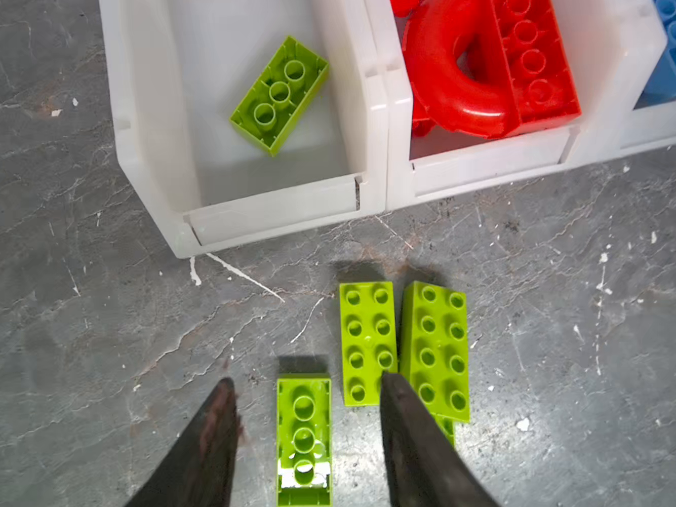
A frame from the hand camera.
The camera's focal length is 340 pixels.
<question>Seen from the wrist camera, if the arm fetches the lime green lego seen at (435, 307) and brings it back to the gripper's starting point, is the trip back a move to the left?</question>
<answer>yes</answer>
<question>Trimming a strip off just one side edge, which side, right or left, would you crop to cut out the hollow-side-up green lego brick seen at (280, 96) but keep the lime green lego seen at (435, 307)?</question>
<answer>left</answer>
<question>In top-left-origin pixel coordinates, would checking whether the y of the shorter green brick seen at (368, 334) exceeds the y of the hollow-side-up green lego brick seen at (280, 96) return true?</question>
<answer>yes</answer>
